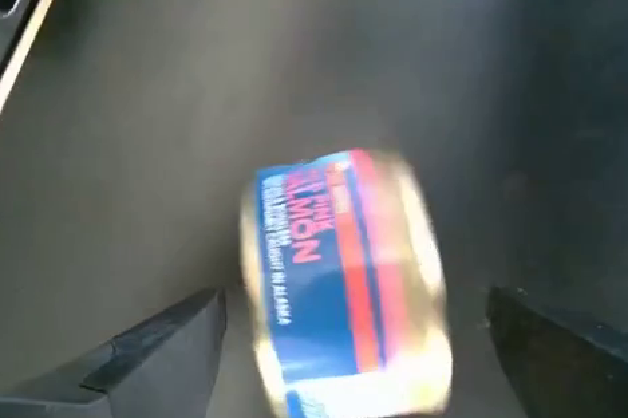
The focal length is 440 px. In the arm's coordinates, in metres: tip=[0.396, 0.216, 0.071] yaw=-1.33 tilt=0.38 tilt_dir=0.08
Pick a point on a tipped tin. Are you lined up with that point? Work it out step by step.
Tipped tin: at (347, 288)
Spot straight below the gripper: (363, 302)
Error right in the image ~ -0.006 m
Error up in the image ~ 0.006 m
Image right, in the arm's axes = (cos(yaw), sin(yaw)) = (cos(-1.33), sin(-1.33)) = (0.238, -0.971)
Image up, in the arm's axes = (-sin(yaw), cos(yaw)) = (0.971, 0.238)
Move = error right * image right + error up * image up = -0.006 * (0.238, -0.971) + 0.006 * (0.971, 0.238) = (0.004, 0.007) m
Goal = tip + move = (0.396, 0.216) + (0.004, 0.007) = (0.400, 0.223) m
Distance to move = sqrt(0.004**2 + 0.007**2) = 0.008 m
Lined up (within 0.02 m)? 0.008 < 0.02, so yes
